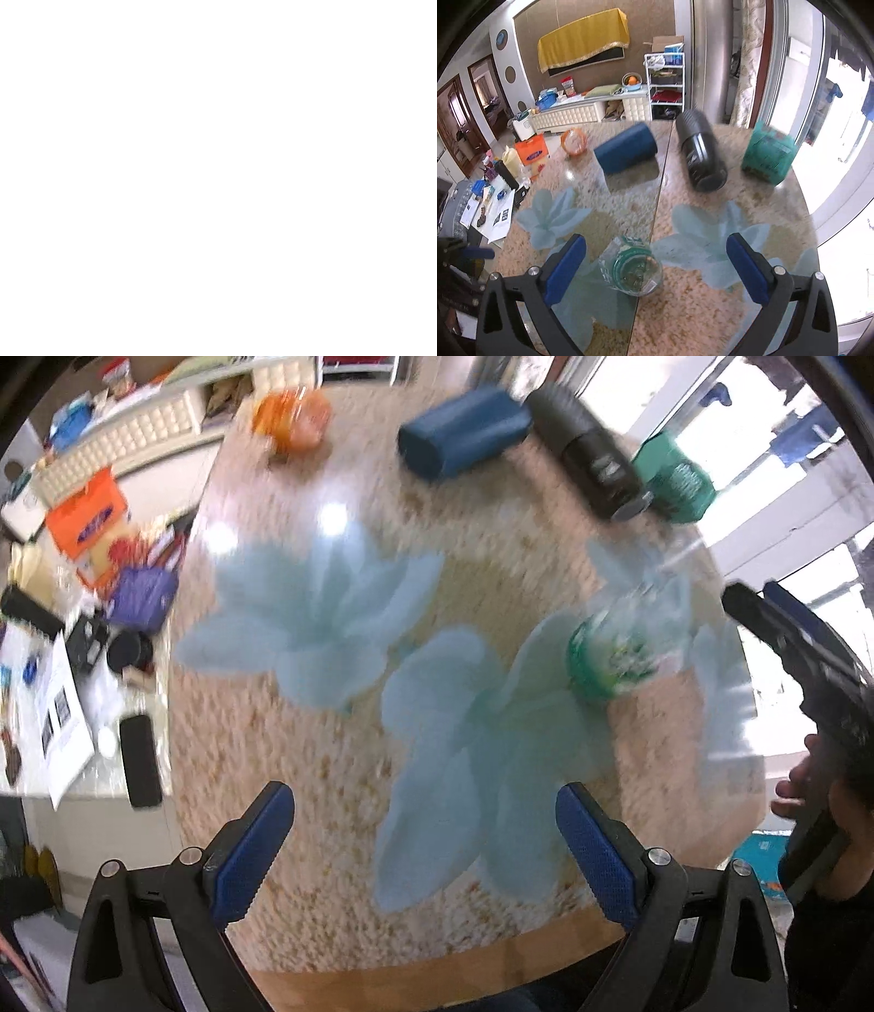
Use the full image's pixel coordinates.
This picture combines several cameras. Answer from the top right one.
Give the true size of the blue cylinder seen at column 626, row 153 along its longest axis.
116 millimeters

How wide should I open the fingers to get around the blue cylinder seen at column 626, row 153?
73 millimeters

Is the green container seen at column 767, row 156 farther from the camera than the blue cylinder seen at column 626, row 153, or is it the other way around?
the blue cylinder

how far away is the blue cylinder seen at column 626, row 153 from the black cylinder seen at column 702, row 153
142 millimeters

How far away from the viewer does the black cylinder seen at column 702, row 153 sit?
262 millimeters

